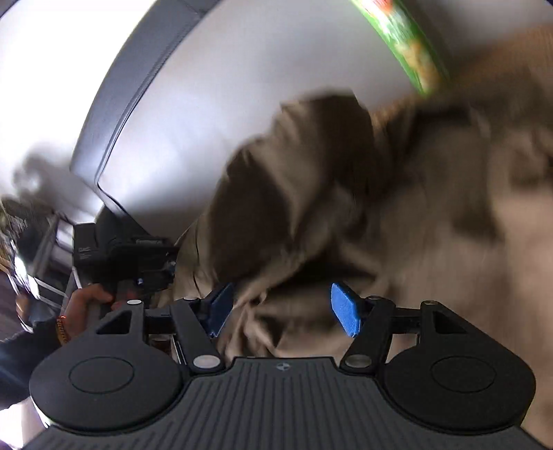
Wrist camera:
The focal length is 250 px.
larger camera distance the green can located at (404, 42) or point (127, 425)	The green can located at (404, 42).
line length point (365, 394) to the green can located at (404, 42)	0.343 m.
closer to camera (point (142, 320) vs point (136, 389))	Point (136, 389).
